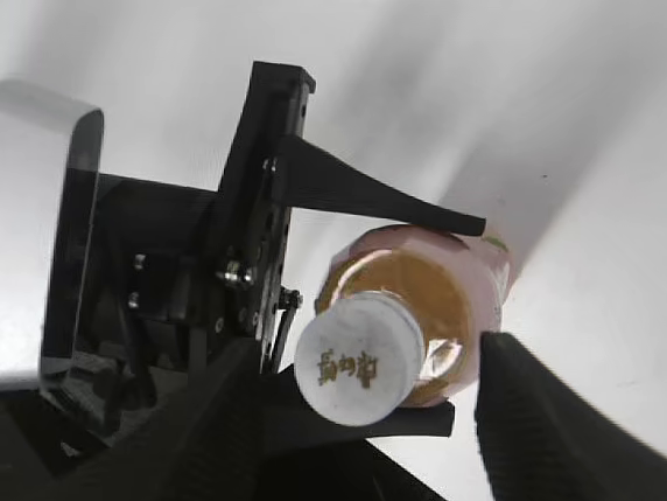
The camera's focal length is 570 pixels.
Along the gripper's pointing direction, the cap at column 358, row 370 lies ahead of the fingertips by 13mm.
